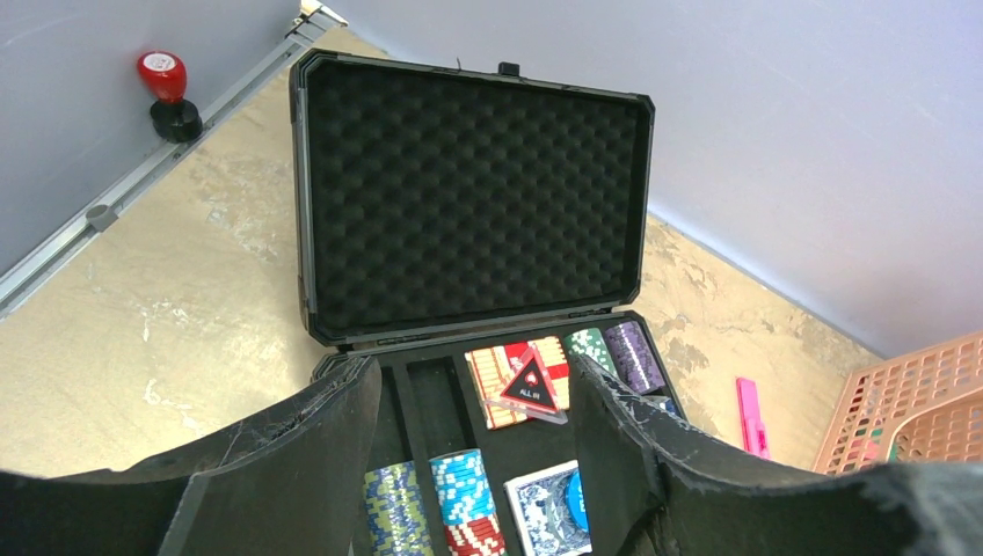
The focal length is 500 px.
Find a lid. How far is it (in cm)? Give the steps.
Position in the image: (472, 173)
Edge pixels: (472, 73), (472, 326)
Apparent size = 326 − 73 = 253 px
Real size ≈ 21.0 cm
Depth = focal length × real size / apparent size = 500 × 21.0 / 253 = 41.5 cm
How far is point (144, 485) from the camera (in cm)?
4.9
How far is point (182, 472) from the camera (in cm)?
6.5
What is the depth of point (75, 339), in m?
0.354
